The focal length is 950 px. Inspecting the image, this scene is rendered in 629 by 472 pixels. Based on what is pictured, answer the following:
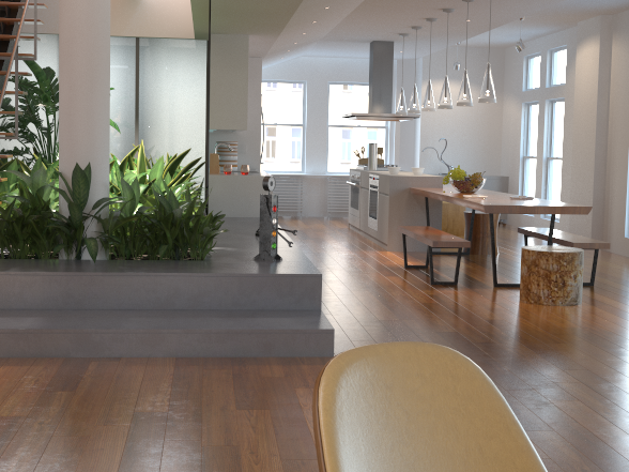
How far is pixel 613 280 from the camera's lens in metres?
8.45

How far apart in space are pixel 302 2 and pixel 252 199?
2923 millimetres

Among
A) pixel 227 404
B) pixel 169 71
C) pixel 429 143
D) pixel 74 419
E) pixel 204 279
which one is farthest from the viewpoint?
pixel 429 143

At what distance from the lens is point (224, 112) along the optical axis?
9842 mm

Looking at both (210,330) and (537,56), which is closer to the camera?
(210,330)

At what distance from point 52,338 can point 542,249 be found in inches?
148

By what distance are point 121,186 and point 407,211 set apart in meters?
4.66

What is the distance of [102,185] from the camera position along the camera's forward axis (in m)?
6.20

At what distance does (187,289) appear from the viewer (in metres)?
5.64

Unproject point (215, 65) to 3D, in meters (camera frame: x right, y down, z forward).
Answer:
(-1.02, -1.76, 9.78)

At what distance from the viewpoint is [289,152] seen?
49.7ft

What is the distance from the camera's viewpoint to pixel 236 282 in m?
5.67

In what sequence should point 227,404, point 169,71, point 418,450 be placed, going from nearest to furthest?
1. point 418,450
2. point 227,404
3. point 169,71

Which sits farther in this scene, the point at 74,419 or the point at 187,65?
the point at 187,65

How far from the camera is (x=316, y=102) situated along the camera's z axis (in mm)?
15022

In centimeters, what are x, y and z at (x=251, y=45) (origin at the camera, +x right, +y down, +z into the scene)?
(-72, -218, 1084)

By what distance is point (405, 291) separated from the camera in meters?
7.55

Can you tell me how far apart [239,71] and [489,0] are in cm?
266

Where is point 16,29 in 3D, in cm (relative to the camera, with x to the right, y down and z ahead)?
(-267, -185, 845)

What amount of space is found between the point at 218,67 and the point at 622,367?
593 cm

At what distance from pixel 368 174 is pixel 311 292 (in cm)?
610

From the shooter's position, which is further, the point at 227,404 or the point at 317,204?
the point at 317,204

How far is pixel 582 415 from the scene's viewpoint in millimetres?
4133
